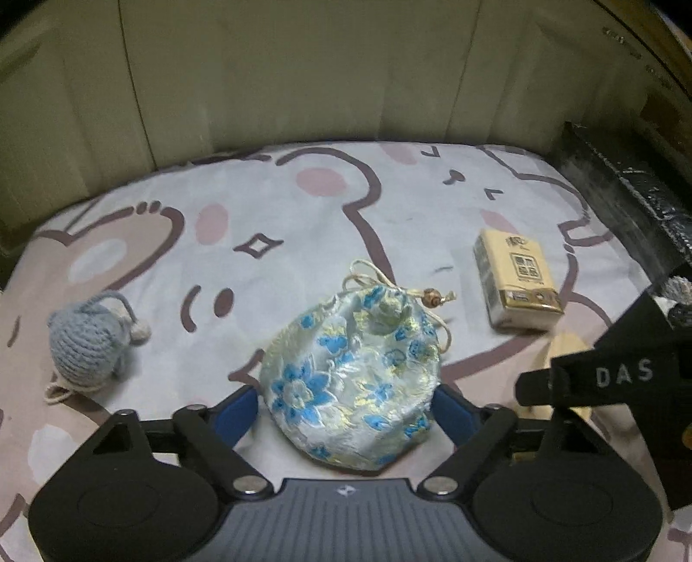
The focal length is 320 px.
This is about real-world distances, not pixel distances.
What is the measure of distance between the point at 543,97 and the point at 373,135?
26.0 centimetres

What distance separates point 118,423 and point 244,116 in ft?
1.009

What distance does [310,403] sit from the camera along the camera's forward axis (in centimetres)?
14.1

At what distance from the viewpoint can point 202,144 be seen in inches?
11.14

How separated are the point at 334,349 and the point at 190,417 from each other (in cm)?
7.4

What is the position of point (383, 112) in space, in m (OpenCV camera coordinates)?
(0.044, -0.228, 0.309)

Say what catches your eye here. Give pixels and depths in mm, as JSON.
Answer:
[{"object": "cartoon-print sheet", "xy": [329, 208], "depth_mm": 257}, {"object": "brocade pouch", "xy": [350, 376], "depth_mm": 144}, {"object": "knitted ball", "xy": [87, 342], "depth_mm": 131}]

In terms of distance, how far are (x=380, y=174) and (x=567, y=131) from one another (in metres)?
0.322

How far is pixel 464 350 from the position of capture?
0.192 metres

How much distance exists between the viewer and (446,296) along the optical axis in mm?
208

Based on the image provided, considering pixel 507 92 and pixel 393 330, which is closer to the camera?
pixel 393 330

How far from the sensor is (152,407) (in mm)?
157

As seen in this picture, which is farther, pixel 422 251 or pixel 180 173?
pixel 180 173

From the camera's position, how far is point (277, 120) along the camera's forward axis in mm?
288

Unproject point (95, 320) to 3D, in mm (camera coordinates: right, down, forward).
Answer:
(-137, 3, 139)

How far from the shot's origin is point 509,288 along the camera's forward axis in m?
0.191

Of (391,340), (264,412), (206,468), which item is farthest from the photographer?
(264,412)

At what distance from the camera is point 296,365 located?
0.149 m
